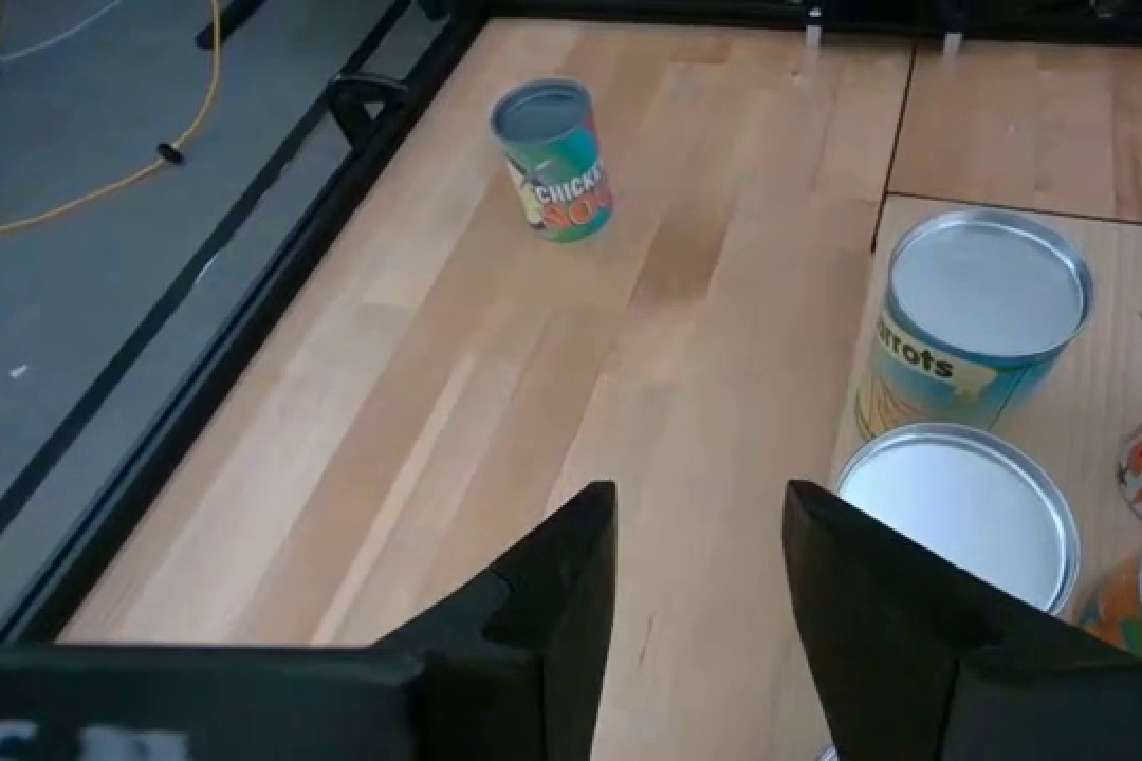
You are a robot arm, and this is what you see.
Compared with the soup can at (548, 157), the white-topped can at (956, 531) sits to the right in the photo.
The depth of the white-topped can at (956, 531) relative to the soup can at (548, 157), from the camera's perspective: closer.
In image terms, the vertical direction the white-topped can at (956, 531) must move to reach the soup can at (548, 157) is up.
